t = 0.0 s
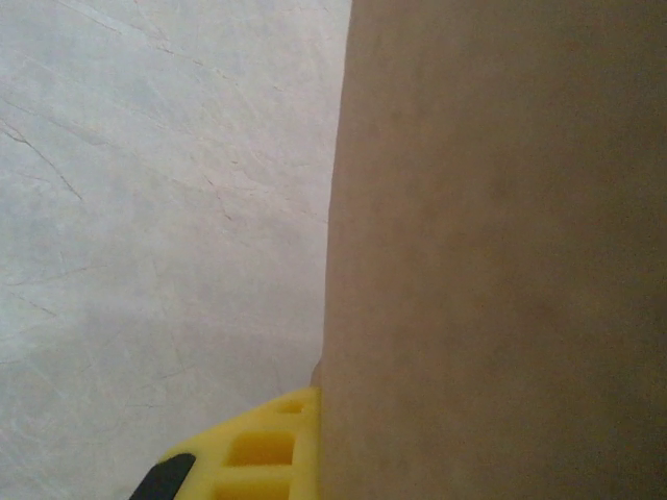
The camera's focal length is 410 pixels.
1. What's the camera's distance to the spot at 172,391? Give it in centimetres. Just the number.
16.3
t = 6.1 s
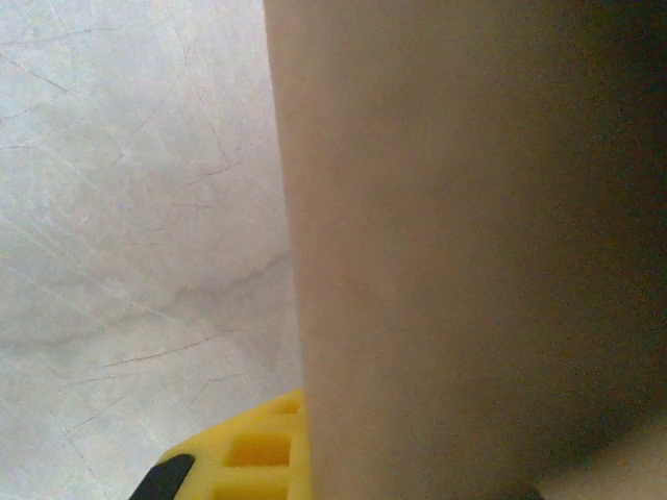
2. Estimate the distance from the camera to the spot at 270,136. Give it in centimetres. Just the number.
15.1
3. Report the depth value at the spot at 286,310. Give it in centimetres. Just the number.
15.5
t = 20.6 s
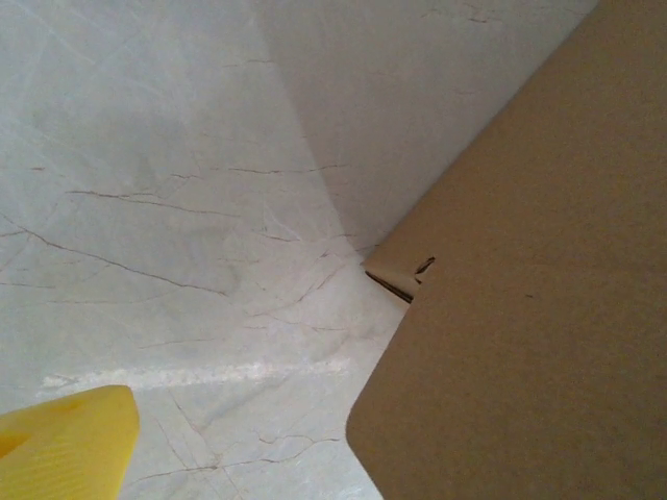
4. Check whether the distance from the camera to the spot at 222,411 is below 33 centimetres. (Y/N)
Y
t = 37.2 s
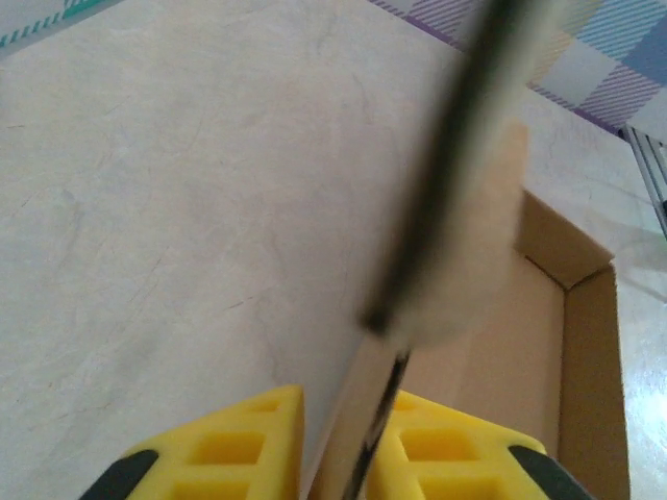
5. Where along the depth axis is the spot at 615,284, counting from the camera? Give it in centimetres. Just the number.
33.5
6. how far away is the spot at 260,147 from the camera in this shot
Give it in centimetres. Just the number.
36.3
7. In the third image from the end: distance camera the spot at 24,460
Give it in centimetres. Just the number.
11.0
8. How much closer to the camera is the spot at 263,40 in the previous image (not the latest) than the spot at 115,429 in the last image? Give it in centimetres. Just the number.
7.9
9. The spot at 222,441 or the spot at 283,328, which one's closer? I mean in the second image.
spot at 222,441
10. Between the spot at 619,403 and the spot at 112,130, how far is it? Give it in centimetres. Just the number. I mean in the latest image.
41.3
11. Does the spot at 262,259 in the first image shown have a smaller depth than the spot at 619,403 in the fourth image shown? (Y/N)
Y
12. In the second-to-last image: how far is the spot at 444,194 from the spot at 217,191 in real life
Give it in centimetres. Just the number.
8.2
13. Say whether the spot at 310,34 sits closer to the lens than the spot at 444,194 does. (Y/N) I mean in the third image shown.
Y
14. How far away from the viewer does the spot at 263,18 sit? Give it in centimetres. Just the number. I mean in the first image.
24.0
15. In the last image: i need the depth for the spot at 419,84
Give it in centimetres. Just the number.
54.0
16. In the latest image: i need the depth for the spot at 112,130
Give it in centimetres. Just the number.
31.6
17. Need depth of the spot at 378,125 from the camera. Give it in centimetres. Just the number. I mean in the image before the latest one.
15.0
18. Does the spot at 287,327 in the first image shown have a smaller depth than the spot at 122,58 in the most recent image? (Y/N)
Y
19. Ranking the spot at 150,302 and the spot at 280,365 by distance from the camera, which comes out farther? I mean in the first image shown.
spot at 280,365
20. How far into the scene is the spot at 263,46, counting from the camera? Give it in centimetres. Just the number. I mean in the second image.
14.9
